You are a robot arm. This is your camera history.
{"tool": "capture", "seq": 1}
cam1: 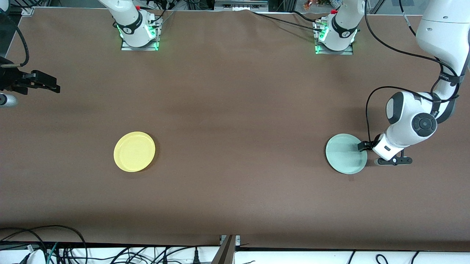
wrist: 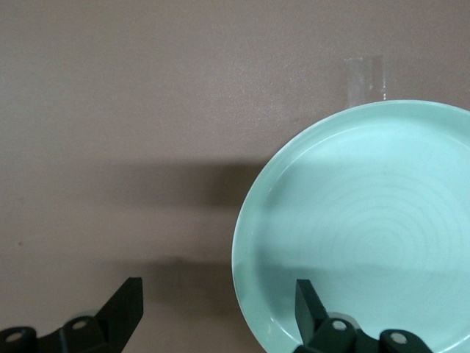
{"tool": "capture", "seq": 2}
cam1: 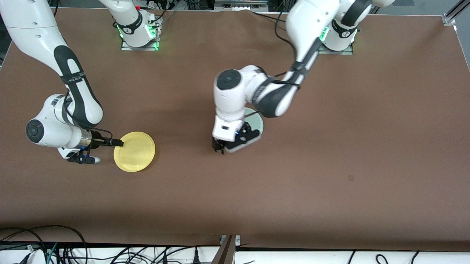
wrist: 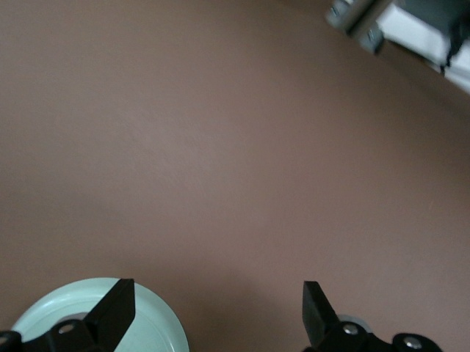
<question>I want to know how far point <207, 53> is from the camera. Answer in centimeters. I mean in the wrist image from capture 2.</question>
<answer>32.5 cm</answer>
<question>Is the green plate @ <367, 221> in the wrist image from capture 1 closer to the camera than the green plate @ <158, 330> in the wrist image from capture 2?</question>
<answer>Yes</answer>
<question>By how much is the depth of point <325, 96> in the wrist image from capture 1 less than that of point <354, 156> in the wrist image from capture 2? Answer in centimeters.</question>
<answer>17.6 cm</answer>
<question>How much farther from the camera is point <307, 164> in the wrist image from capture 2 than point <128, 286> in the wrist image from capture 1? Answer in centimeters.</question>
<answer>19.1 cm</answer>
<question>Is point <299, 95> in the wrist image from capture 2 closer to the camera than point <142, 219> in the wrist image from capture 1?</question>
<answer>No</answer>
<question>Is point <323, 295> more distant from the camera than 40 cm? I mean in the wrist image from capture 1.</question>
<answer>No</answer>
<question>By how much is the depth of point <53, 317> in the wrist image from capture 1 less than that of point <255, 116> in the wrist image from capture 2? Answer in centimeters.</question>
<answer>12.6 cm</answer>
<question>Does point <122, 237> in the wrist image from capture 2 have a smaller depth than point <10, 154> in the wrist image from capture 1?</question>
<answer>No</answer>
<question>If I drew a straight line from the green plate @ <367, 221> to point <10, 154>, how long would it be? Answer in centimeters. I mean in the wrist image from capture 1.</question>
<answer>22.9 cm</answer>
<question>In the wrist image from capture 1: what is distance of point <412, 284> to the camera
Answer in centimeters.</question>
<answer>17.4 cm</answer>
